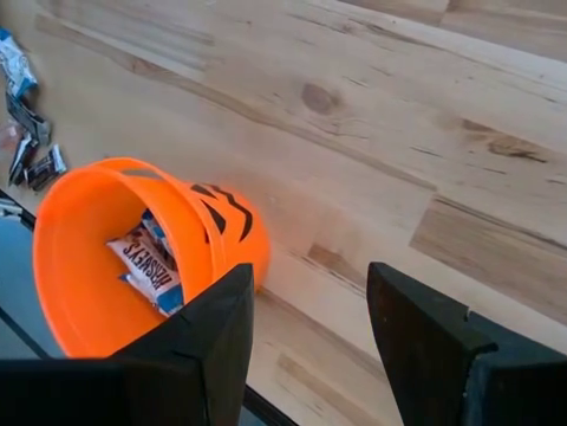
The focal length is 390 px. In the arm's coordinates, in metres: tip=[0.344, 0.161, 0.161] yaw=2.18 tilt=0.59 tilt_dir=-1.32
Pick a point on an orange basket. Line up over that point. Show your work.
Orange basket: at (100, 315)
Where the gripper would land: (433, 206)
Error right in the image ≈ -0.219 m
Error up in the image ≈ -0.090 m
Image right, in the arm's axes = (cos(yaw), sin(yaw)) = (cos(2.18), sin(2.18)) = (-0.572, 0.820)
Image up, in the arm's axes = (-sin(yaw), cos(yaw)) = (-0.820, -0.572)
Move = error right × image right + error up × image up = -0.219 × (-0.572, 0.820) + (-0.090) × (-0.820, -0.572) = (0.199, -0.128) m
Target = tip + move = (0.344, 0.161) + (0.199, -0.128) = (0.543, 0.033) m
Distance to move = √(0.199² + (-0.128)²) = 0.237 m
Lined up before moving (within 0.02 m)? 0.237 ≥ 0.02, so no
